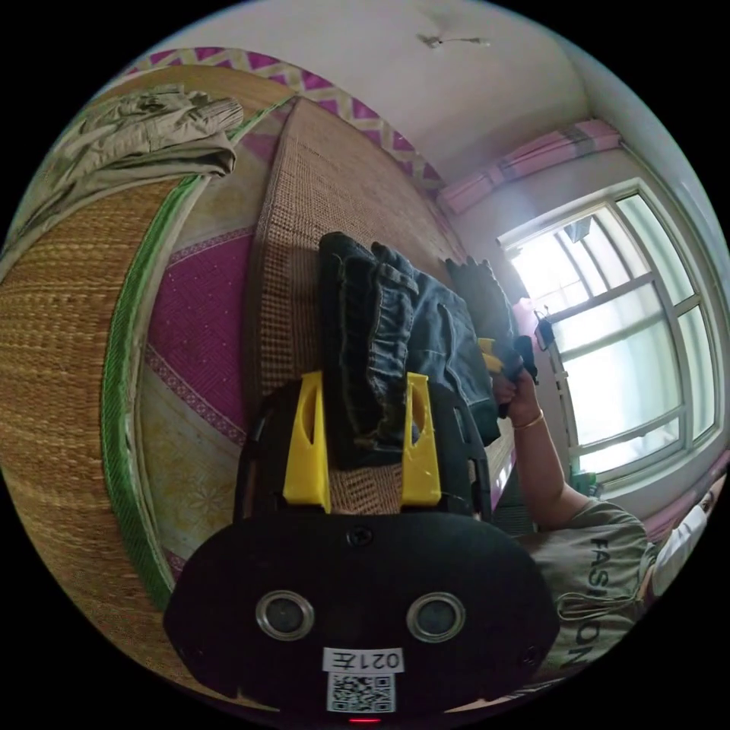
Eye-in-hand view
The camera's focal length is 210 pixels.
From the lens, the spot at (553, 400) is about 1148 mm away.
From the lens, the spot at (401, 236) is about 448 mm away.
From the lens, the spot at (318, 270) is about 210 mm away.
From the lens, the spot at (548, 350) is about 1146 mm away.
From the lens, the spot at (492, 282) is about 551 mm away.
